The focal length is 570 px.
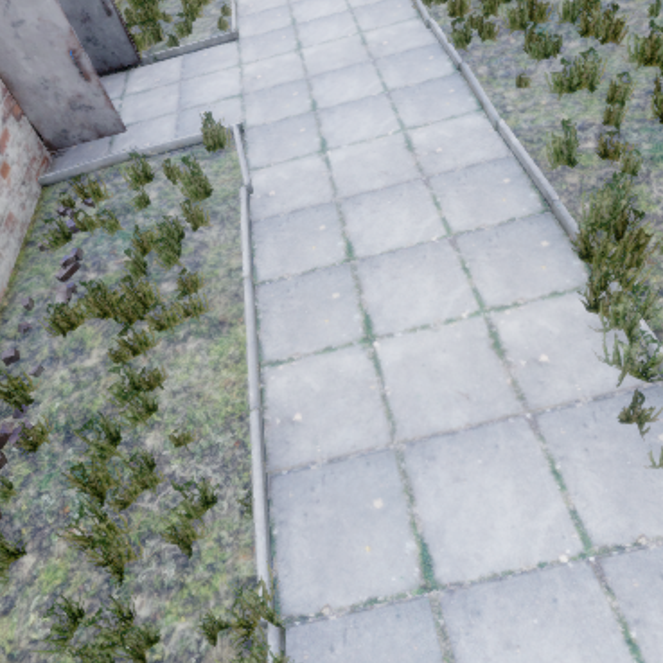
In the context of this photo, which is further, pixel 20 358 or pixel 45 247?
pixel 45 247

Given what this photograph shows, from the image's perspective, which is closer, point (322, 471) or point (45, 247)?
point (322, 471)

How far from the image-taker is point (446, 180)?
6107 mm

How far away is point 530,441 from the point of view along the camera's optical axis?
13.8ft

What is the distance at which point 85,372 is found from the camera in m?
5.49

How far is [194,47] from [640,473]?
9197mm

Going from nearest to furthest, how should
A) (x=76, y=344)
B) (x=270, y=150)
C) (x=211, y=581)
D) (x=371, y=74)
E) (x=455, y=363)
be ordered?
(x=211, y=581), (x=455, y=363), (x=76, y=344), (x=270, y=150), (x=371, y=74)

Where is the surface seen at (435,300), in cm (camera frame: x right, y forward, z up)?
(93, 515, 30)

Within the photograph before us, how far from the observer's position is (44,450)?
5.05 metres

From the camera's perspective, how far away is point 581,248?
15.7 feet

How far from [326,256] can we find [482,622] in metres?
3.42

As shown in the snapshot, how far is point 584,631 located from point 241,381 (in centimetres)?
299

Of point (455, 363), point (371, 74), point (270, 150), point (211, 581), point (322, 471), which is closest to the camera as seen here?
point (211, 581)

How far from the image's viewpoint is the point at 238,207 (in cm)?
657

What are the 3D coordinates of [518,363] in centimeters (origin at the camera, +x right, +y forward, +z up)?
(147, 460, -23)

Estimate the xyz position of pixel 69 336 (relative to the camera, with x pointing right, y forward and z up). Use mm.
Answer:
(-2648, 5827, -26)

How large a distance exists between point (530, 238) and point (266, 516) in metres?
3.39

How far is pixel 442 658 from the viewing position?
3.57 metres

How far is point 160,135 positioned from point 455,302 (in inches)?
206

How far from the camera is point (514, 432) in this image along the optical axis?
428cm

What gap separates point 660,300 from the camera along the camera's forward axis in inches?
184

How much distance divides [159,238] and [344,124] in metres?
2.79
